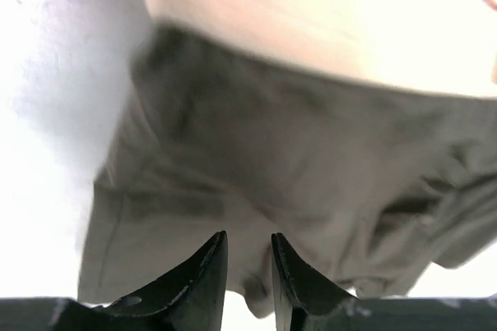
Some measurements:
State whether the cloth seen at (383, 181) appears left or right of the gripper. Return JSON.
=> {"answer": "right"}
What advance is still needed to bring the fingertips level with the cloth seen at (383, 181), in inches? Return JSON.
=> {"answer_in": 1.1}
